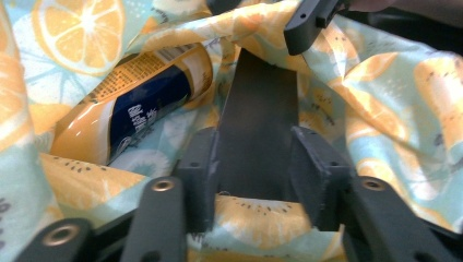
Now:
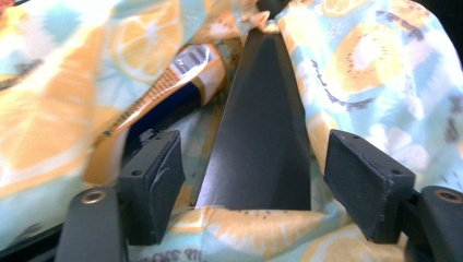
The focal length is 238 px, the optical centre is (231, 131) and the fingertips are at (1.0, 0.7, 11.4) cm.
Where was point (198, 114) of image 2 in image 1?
[194, 111]
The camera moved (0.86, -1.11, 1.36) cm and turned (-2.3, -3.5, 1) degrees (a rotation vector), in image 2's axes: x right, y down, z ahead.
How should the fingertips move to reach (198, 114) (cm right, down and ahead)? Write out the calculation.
Match in image 1: (194, 111)
Lens distortion: small
Without the rotation = (194, 111) rotated by (2.3, 3.5, -1) degrees = (208, 102)
Disparity in y = 102 − 114 = -12 px
Pixels from centre = 102 − 131 = -29 px
Depth = (focal length × move down − pixels from centre × move ahead) / disparity = (238 × (-1.11) − (-29) × 1.36) / (-12) = (-264.18 − (-39.44)) / (-12) = -224.74 / (-12) = 18.7 cm
Right of the camera = (x − centre x) × depth / focal length = (198 − 231) × 18.7 / 238 = -2.6 cm
Down from the camera = (y − centre y) × depth / focal length = (114 − 131) × 18.7 / 238 = -1.3 cm
Offset = (right, down, depth) − fingertips = (-2.6, -1.3, 18.7) − (1.0, 0.7, 11.4) = (-3.6, -2.0, 7.3) cm
If I closed now, would that point be between the fingertips? no
